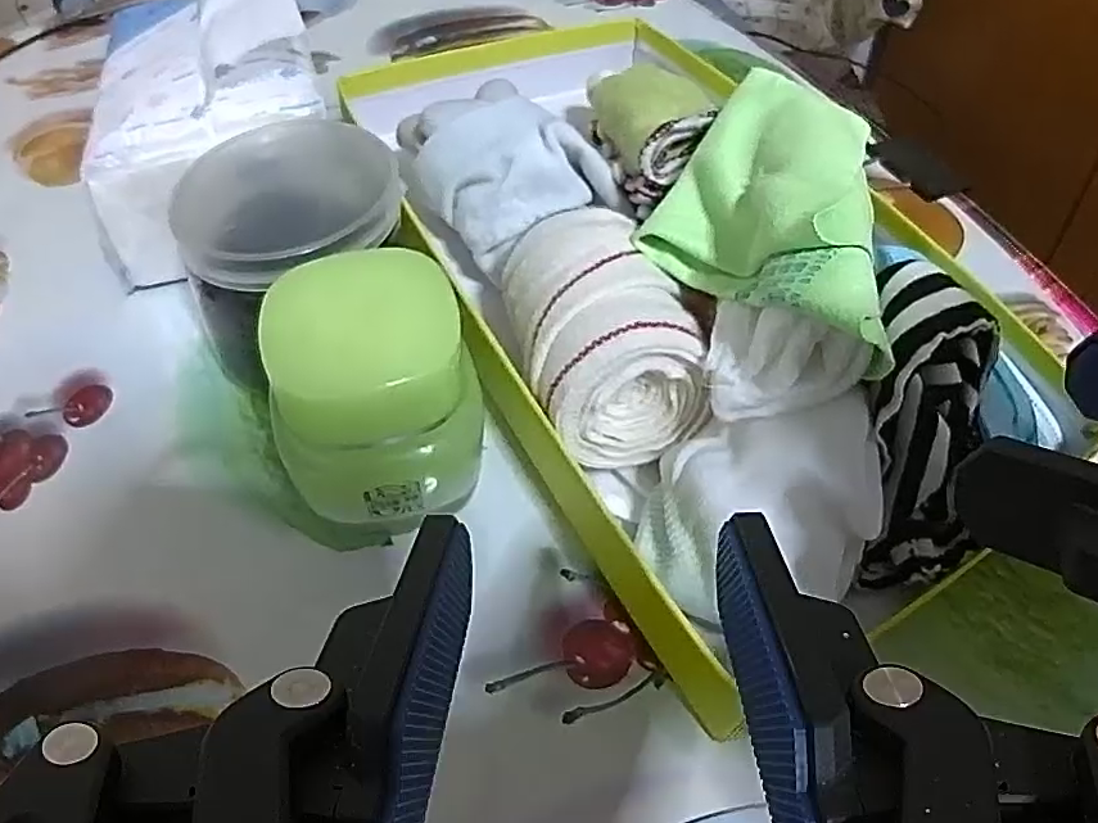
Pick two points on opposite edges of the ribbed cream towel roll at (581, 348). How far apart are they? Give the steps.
True size ≈ 4.3 cm
Edge pixels: (526, 379), (678, 295)
Size in the image = √((678 - 526)² + (379 - 295)²) = 174 px
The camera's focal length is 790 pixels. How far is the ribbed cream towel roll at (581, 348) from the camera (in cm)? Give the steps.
Depth = focal length × true size / size in the image = 790 × 4.3 / 174 = 19.5 cm
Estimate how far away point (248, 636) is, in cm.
17.9
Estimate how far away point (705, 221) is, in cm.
21.1
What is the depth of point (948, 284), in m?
0.176
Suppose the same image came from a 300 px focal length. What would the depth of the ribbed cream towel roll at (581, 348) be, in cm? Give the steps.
Depth = focal length × true size / size in the image = 300 × 4.3 / 174 = 7.4 cm
